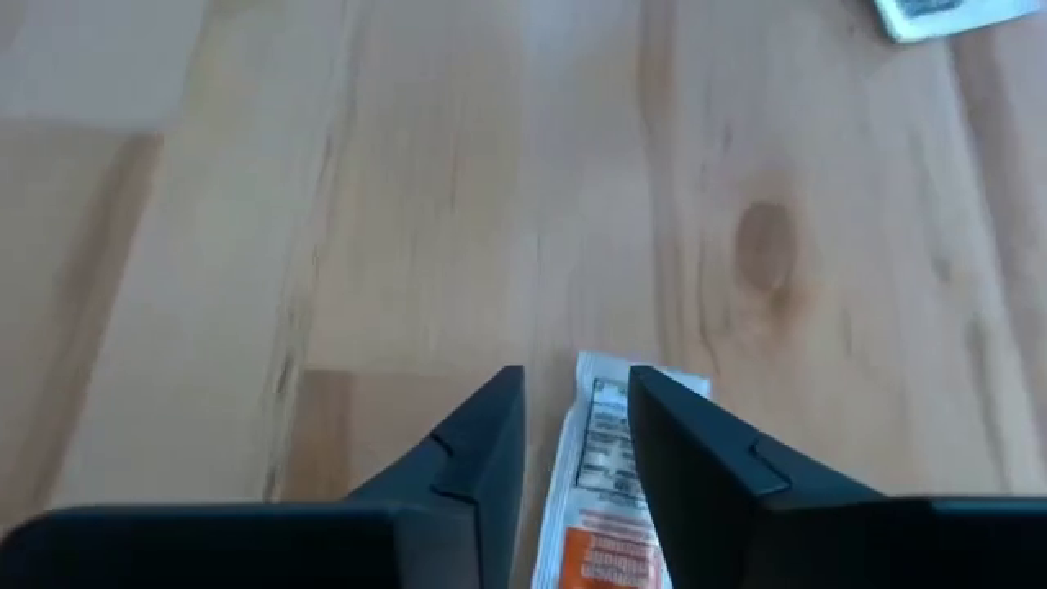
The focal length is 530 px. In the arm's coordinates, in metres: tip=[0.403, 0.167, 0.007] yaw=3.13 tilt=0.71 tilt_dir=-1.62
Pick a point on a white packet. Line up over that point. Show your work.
White packet: pixel (597, 540)
Spot straight below the gripper: (575, 397)
Offset right in the picture ≈ 0.004 m
Offset up in the picture ≈ -0.031 m
Picture right, in the arm's axes = (cos(yaw), sin(yaw)) = (cos(3.13), sin(3.13)) = (-1.000, 0.012)
Picture up, in the arm's axes = (-sin(yaw), cos(yaw)) = (-0.012, -1.000)
Move = offset right × picture right + offset up × picture up = 0.004 × (-1.000, 0.012) + (-0.031) × (-0.012, -1.000) = (-0.004, 0.031) m
Target = tip + move = (0.403, 0.167) + (-0.004, 0.031) = (0.399, 0.198) m
Length of the move = √((-0.004)² + 0.031²) = 0.031 m
Lined up before the move (within 0.02 m)? 0.031 ≥ 0.02, so no
